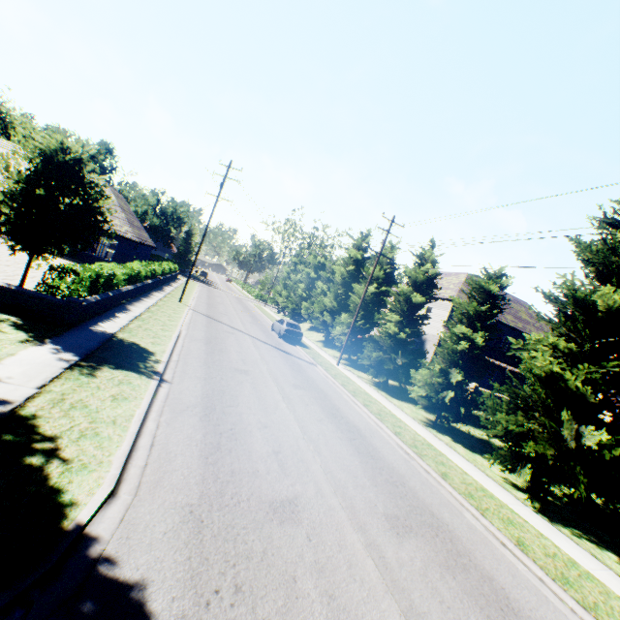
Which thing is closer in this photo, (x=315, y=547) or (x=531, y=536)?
(x=315, y=547)

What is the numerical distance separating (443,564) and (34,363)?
33.0 ft

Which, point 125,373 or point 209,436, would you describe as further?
point 125,373

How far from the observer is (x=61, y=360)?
815 cm

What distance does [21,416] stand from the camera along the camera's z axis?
18.3 ft

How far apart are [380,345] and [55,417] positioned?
766 inches

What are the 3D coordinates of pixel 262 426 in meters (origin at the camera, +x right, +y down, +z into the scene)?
(-1.38, 3.36, 8.93)

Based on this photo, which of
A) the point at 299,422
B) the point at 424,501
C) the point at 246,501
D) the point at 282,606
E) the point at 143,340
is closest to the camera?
the point at 282,606

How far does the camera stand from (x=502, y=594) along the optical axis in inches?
230

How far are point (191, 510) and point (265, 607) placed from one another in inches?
72.6

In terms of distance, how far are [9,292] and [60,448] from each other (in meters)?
8.36

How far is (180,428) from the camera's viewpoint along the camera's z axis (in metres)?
7.30

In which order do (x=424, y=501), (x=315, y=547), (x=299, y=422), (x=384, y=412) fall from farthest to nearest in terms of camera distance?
(x=384, y=412) > (x=299, y=422) > (x=424, y=501) > (x=315, y=547)

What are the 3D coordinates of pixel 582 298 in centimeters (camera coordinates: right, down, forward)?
(971, -40, 1104)

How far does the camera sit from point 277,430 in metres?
9.05

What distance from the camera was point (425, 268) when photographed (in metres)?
19.8

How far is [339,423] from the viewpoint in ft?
37.9

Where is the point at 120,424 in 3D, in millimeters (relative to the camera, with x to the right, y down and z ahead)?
(-3909, 2369, 6398)

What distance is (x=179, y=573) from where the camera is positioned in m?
3.96

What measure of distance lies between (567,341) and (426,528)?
9316 mm

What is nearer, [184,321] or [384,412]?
[384,412]

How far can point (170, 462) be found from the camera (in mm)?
6016

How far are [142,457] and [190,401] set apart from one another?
9.83 ft
